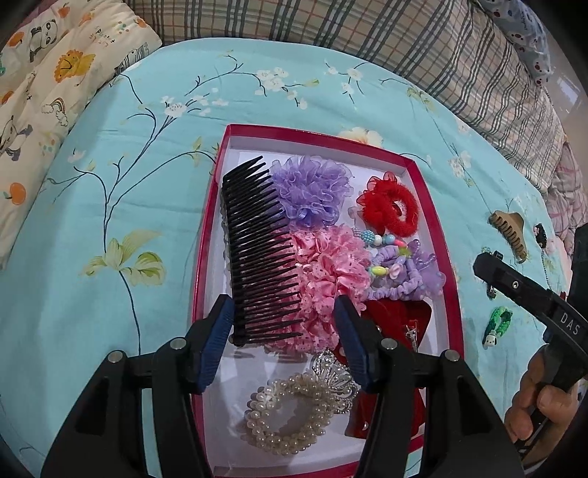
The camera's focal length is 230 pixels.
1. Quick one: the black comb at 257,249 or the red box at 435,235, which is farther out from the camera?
the red box
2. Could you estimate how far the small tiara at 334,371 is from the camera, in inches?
5.3in
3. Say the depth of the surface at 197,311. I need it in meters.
0.120m
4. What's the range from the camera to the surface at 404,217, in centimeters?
18.3cm
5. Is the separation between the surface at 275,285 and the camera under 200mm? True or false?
true
